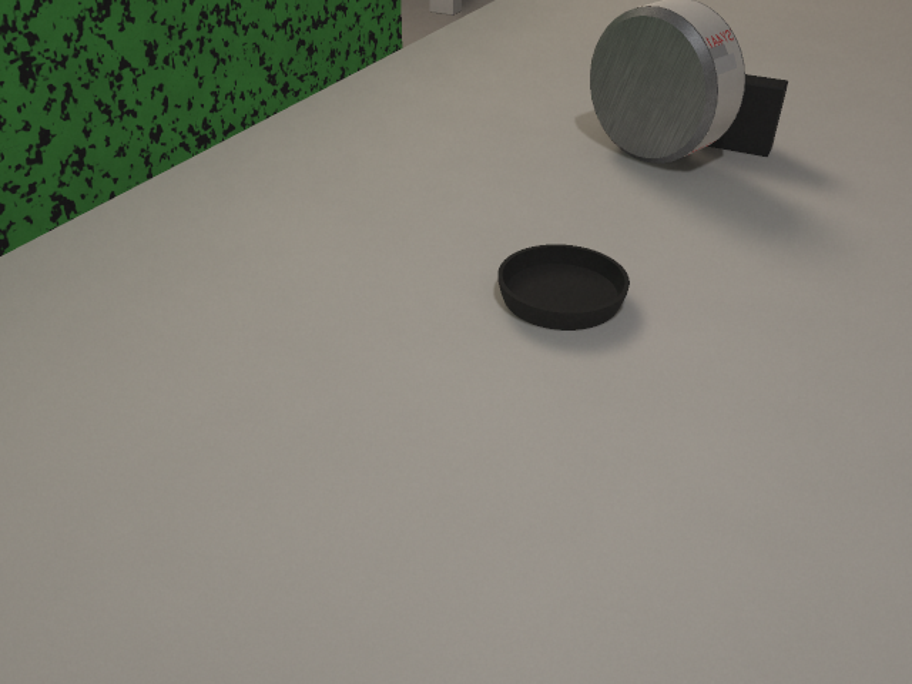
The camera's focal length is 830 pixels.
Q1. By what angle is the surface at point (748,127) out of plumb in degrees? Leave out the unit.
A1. 0

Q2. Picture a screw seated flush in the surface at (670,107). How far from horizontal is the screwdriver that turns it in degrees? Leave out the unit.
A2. 0

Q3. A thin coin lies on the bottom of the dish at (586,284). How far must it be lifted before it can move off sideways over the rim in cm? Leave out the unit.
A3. 0.8

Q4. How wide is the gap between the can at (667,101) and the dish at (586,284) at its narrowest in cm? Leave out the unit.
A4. 11.8

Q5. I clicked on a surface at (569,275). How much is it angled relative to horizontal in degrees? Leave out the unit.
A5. 0

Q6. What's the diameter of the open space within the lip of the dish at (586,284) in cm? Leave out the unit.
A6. 5.2

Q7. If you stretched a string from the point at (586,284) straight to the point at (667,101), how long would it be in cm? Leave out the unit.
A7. 14.4

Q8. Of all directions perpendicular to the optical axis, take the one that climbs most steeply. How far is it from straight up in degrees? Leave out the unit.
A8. 36

